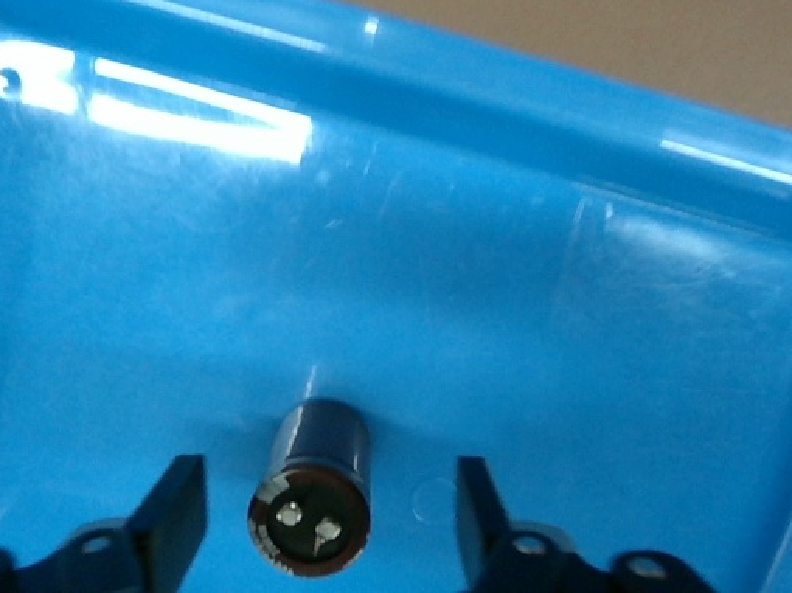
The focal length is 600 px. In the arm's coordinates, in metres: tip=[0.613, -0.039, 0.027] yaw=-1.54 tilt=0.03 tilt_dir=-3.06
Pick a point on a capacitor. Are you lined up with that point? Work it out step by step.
Capacitor: pixel (308, 511)
Where the gripper would land: (329, 504)
Error right in the picture ≈ -0.004 m
Error up in the picture ≈ 0.006 m
Picture right, in the arm's axes = (cos(yaw), sin(yaw)) = (cos(-1.54), sin(-1.54)) = (0.031, -1.000)
Picture up, in the arm's axes = (-sin(yaw), cos(yaw)) = (1.000, 0.031)
Move = error right * picture right + error up * picture up = -0.004 * (0.031, -1.000) + 0.006 * (1.000, 0.031) = (0.006, 0.004) m
New position = tip + move = (0.613, -0.039) + (0.006, 0.004) = (0.619, -0.035) m
Length of the move = sqrt(0.006^2 + 0.004^2) = 0.007 m
Lined up (within 0.02 m)? 0.007 < 0.02, so yes
